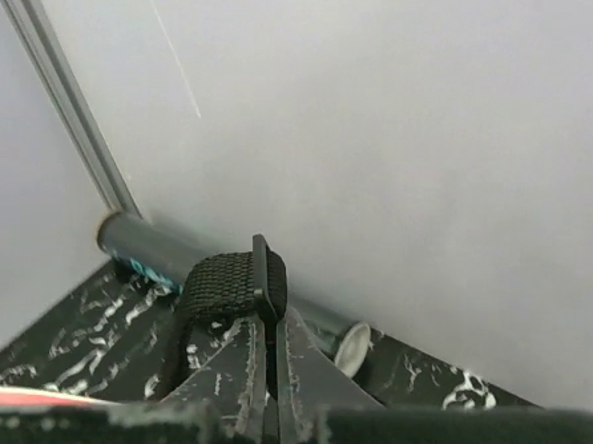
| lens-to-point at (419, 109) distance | 364 mm |
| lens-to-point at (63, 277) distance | 720 mm |
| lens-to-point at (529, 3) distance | 282 mm |
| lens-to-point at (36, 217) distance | 671 mm |
